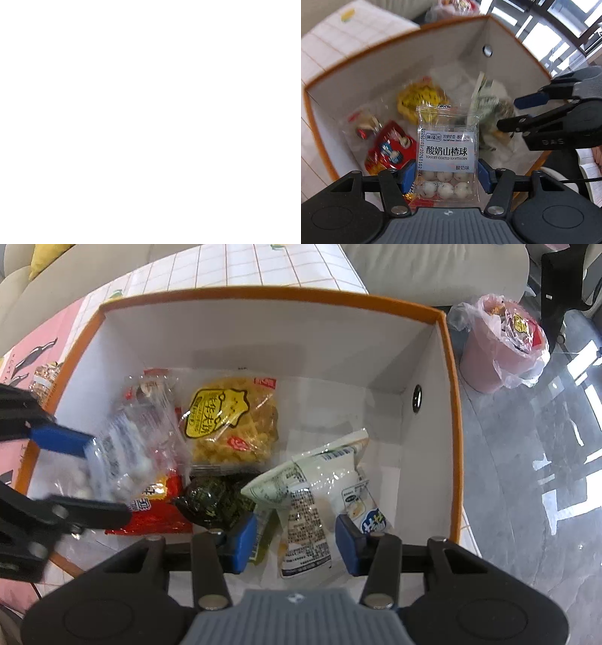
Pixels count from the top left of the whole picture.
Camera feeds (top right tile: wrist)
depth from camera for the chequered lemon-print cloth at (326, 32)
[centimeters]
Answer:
26.8 centimeters
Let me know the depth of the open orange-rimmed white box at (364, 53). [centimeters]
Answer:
14.2 centimeters
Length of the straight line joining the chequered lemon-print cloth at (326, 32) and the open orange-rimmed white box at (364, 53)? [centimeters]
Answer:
29.2 centimeters
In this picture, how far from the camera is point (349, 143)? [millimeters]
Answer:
186 millimeters
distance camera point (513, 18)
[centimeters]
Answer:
149.4 centimeters
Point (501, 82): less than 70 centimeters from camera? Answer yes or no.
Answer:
Yes
